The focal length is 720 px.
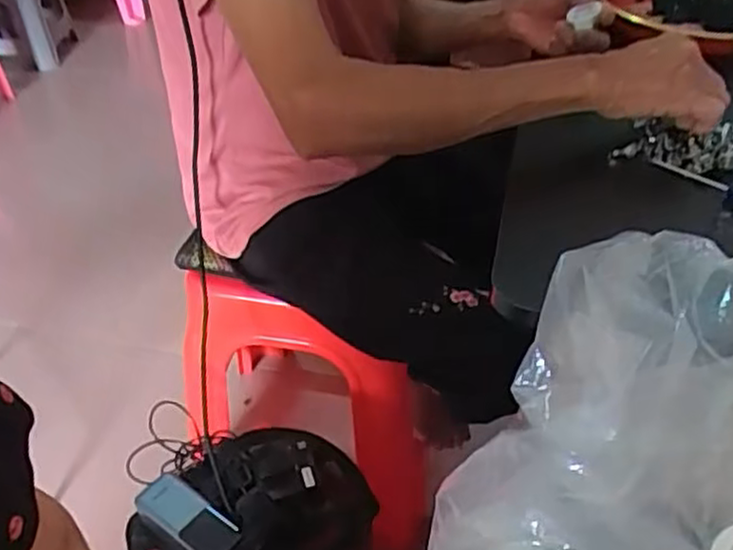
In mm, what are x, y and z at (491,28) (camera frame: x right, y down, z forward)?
(156, -307, 934)

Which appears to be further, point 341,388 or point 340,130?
point 341,388

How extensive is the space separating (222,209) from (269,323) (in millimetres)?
163

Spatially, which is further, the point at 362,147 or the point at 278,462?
the point at 278,462

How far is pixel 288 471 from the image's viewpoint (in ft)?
2.659

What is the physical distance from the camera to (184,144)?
3.009 feet

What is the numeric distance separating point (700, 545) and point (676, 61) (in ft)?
1.461

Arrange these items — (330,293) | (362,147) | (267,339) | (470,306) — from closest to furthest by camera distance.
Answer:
(362,147), (470,306), (330,293), (267,339)

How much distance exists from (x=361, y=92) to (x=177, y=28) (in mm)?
324

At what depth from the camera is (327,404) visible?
1.382m

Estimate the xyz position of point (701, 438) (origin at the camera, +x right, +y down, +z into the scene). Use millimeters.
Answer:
(156, 76, 336)

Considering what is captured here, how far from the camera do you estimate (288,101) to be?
0.610 meters

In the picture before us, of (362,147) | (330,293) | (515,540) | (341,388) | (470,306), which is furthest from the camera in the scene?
(341,388)

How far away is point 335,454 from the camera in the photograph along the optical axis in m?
0.871

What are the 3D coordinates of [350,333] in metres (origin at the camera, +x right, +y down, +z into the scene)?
(-0.020, 0.073, 0.885)

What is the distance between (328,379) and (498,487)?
1127mm

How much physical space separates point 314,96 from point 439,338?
35.2 centimetres

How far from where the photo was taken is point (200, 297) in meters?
0.994

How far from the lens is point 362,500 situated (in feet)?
2.701

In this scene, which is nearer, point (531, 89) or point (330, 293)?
point (531, 89)

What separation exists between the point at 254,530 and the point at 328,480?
119 mm

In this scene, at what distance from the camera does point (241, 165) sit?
2.818 ft

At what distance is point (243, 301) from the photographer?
93.8cm
